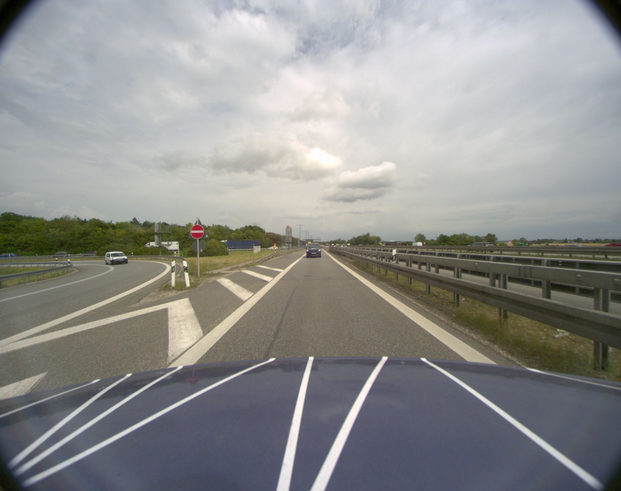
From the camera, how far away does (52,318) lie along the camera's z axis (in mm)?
5772

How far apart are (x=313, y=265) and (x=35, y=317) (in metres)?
13.9

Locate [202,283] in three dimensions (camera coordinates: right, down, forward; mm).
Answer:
(-5168, 1681, 10343)

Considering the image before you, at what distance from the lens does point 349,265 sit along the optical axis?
16.8m

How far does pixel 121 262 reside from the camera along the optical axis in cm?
3035

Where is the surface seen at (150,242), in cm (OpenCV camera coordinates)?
(-4843, -172, 6552)

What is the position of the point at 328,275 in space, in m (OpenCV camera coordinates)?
(0.89, 1.46, 11.49)

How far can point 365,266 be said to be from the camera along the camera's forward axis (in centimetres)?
1439

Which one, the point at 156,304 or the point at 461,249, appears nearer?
the point at 156,304

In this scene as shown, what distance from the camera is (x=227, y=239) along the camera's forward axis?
76.4m

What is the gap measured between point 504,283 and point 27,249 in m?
102

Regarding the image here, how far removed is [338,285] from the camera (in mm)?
8763

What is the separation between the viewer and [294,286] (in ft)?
28.9

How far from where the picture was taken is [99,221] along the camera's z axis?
71.9 m

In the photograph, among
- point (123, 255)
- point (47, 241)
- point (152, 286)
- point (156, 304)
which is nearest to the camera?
point (156, 304)

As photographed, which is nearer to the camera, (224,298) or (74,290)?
(224,298)

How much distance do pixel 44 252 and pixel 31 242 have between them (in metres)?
6.04

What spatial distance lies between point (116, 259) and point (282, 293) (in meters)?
33.9

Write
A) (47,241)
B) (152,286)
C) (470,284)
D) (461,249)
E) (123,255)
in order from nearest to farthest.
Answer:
(470,284) < (152,286) < (461,249) < (123,255) < (47,241)

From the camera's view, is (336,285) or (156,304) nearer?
(156,304)

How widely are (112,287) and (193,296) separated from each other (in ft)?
21.4

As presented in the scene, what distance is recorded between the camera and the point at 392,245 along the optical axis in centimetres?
5295

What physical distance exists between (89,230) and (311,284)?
92.1m
